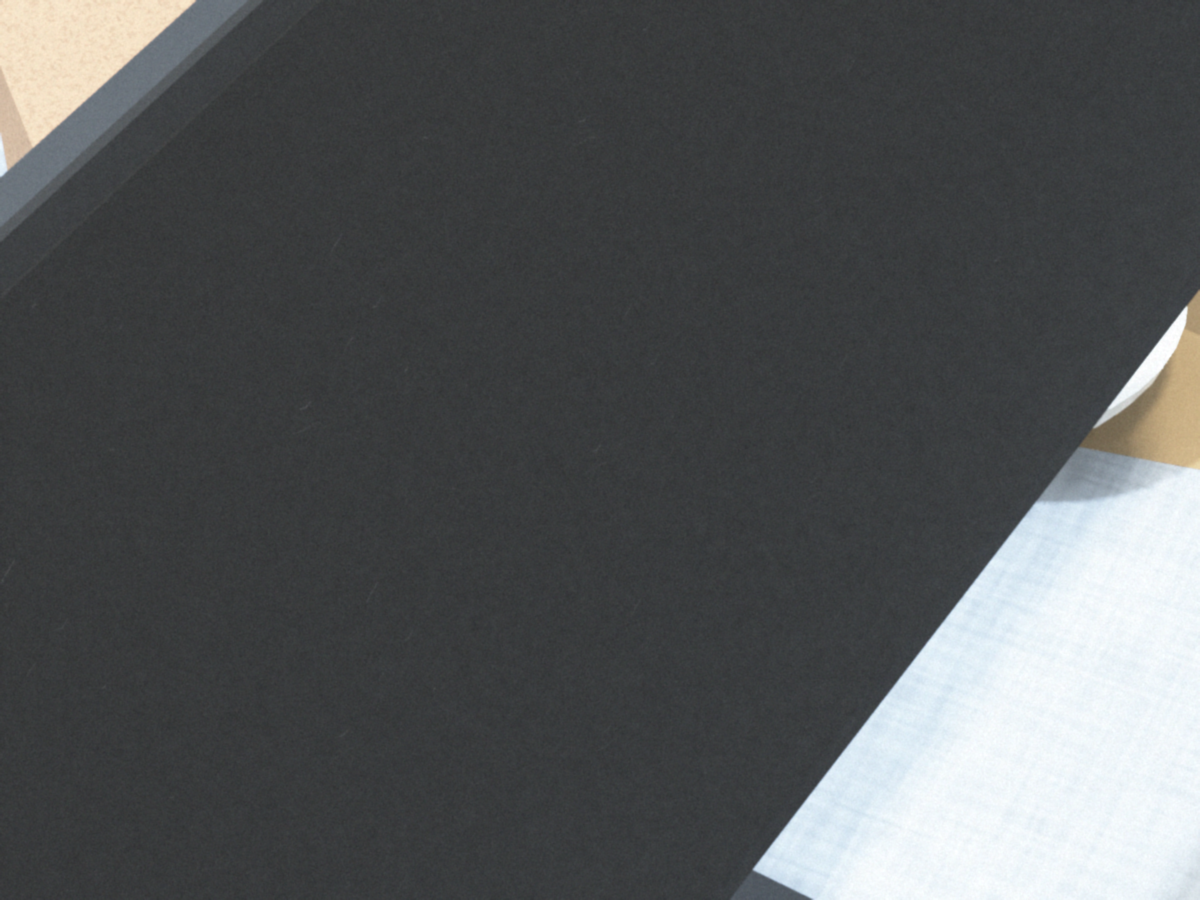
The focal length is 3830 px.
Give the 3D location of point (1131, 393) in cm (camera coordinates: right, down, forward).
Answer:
(14.5, -1.5, 104.4)

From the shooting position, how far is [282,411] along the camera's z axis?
1.891ft

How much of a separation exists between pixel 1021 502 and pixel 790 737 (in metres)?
0.110

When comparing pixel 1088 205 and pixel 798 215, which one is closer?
pixel 798 215

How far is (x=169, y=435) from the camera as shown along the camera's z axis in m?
0.550

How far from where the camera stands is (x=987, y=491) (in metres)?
0.882

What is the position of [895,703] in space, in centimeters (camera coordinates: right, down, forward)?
(7.8, 6.7, 100.8)

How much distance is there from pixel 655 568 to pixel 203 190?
21.4 cm

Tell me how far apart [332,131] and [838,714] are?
32.6cm

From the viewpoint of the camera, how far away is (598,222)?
0.647 metres

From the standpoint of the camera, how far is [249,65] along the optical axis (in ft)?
1.740

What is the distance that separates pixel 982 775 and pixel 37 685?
1.583ft

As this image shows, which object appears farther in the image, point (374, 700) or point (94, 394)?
point (374, 700)

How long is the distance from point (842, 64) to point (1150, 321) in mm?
250

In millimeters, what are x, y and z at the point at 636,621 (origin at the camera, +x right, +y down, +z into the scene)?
(7, 33, 729)

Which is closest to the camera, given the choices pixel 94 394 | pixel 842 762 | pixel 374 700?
pixel 94 394

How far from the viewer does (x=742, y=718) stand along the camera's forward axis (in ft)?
2.624

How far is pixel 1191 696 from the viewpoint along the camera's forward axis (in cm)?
100.7

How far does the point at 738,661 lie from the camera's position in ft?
2.575

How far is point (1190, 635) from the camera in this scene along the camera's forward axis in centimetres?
102.2

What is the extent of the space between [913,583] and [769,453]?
117 mm

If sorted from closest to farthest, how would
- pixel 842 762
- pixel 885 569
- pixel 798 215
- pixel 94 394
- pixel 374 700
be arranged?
pixel 94 394 → pixel 374 700 → pixel 798 215 → pixel 885 569 → pixel 842 762

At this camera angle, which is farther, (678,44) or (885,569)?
(885,569)
